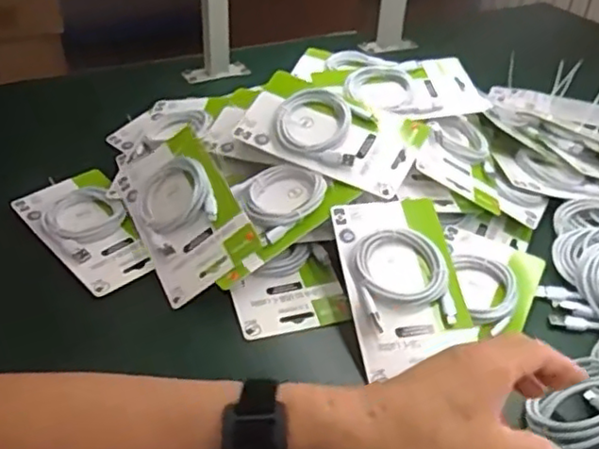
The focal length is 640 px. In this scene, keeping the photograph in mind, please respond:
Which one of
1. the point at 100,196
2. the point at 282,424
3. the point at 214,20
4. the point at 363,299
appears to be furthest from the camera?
the point at 214,20

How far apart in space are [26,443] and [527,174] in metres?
0.59

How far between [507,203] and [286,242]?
0.25 m

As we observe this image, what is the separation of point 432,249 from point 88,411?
0.34 metres

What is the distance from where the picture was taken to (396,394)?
37.3 cm

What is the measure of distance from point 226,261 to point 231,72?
52.7cm

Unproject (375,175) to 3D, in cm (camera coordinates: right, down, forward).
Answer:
(7.5, -4.8, 62.7)

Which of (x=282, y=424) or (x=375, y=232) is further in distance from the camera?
(x=375, y=232)

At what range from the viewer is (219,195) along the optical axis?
2.008ft

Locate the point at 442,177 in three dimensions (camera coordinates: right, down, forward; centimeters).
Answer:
(14.3, -4.7, 63.8)

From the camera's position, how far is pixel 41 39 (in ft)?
4.80

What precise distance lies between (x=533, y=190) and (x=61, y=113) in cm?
63.8

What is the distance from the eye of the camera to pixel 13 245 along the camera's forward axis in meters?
0.84

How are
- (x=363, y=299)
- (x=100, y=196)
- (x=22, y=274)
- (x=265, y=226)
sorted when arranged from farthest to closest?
(x=22, y=274) → (x=100, y=196) → (x=265, y=226) → (x=363, y=299)

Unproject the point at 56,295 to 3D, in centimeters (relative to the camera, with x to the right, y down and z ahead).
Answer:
(-33.2, 9.7, 87.5)

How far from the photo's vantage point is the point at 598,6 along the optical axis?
1884 mm

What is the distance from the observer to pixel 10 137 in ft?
2.93

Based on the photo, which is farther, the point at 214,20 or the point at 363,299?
the point at 214,20

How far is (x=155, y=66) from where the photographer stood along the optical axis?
3.372ft

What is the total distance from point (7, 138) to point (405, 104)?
1.825 feet

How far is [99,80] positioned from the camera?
933mm

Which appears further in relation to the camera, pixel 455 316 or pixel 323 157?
pixel 323 157

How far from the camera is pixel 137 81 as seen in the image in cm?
94.9
